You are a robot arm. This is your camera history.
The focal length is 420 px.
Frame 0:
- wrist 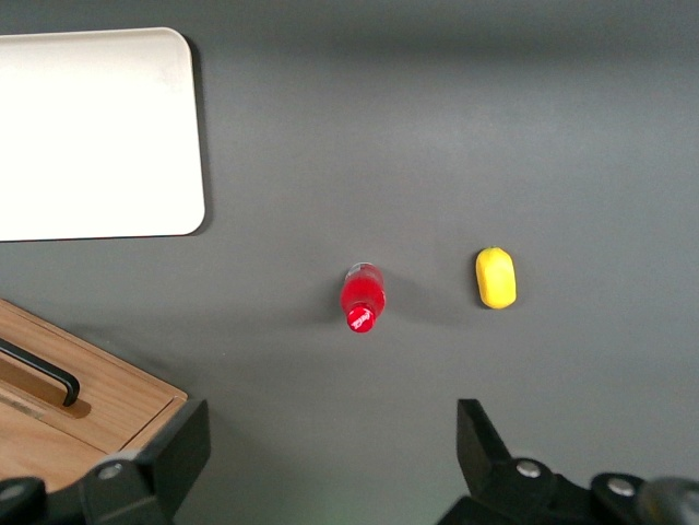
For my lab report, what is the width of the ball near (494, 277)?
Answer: Best guess: 4.9cm.
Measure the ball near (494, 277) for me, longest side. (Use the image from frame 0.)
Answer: Roughly 8.0cm at its longest.
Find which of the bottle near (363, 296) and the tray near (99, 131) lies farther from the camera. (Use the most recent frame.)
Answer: I think the tray.
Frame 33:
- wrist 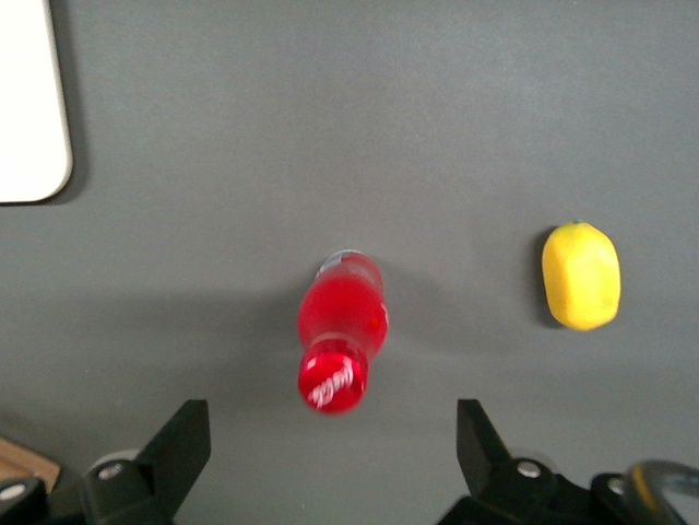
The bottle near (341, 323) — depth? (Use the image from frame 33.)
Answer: Around 19.5cm.
